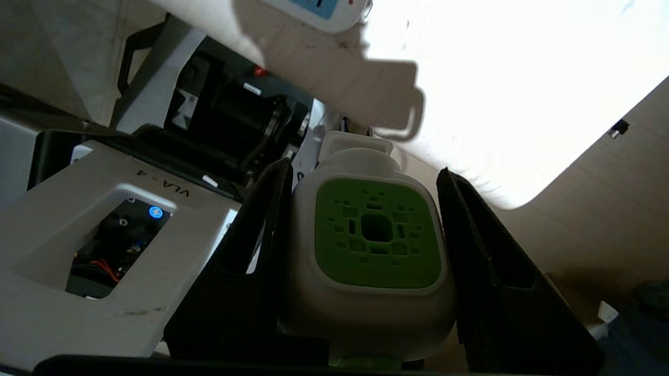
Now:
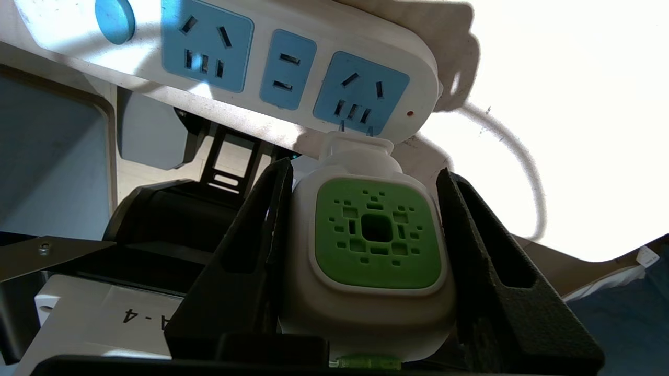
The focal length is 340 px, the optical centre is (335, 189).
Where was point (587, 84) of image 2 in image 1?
[480, 20]
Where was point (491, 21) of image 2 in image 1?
out of view
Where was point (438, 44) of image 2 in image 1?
out of view
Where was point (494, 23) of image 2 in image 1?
out of view
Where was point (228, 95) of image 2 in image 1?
out of view
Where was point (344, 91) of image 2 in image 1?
out of view
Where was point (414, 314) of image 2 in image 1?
on the gripper
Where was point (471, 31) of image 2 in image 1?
out of view
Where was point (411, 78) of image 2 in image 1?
out of view
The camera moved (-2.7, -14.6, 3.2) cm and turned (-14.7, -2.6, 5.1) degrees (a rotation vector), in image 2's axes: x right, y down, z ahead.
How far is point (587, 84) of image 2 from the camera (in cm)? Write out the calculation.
In image 1: (480, 20)
Lens distortion: small
With the camera's turn undone = (480, 20) rotated by (14.7, 2.6, -5.1) degrees = (506, -131)
Shift in y = -131 - 84 = -215 px
Pixels from centre = -131 - 189 = -320 px
Depth = (focal length * move down - pixels from centre * move ahead) / shift = (340 * (-14.6) - (-320) * 3.2) / (-215) = (-4964 - (-1024)) / (-215) = -3940 / (-215) = 18.3 cm
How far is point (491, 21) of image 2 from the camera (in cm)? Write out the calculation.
In image 1: out of view, so can't triangulate
Depth: about 16.1 cm
